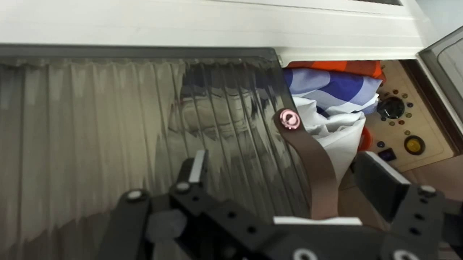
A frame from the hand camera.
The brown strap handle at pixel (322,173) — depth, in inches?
Looks like 6.6 inches.

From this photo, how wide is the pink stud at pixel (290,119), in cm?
About 1.5 centimetres.

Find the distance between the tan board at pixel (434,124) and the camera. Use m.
About 0.282 metres from the camera.

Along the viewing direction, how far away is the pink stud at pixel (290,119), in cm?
About 17.9 centimetres.

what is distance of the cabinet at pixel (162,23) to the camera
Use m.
The camera is 0.184 metres from the cabinet at pixel (162,23).

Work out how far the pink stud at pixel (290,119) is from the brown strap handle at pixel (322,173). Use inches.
About 1.6 inches.

